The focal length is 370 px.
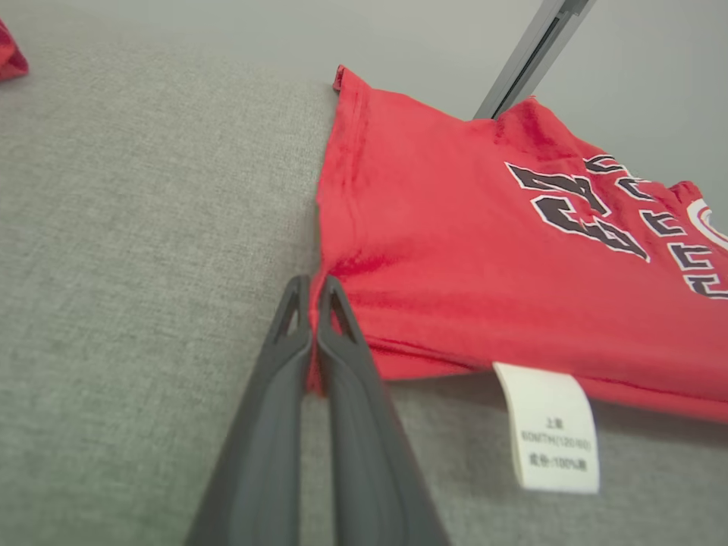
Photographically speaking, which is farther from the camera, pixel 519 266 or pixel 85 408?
pixel 519 266

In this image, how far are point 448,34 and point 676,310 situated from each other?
52.9 centimetres

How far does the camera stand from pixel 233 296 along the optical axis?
12.5 centimetres

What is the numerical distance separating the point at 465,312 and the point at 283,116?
0.543 feet

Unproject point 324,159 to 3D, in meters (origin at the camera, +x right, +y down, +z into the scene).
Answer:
(-0.021, -0.060, 0.194)

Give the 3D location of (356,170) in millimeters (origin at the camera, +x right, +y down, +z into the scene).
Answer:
(-4, -54, 194)

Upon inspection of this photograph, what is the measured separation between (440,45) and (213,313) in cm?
60.7

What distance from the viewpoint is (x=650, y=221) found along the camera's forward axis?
261mm

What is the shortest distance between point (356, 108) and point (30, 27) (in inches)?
8.83

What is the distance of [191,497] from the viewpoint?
8.6cm

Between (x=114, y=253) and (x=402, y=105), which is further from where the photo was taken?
(x=402, y=105)

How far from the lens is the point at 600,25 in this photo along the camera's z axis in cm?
55.6

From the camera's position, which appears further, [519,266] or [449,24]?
[449,24]

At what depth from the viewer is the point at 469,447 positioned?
0.12 m

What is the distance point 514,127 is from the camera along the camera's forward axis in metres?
0.30

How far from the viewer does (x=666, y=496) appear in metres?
0.14

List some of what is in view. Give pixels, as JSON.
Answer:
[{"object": "white label", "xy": [548, 424]}]

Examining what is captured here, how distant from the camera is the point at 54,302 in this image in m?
0.10
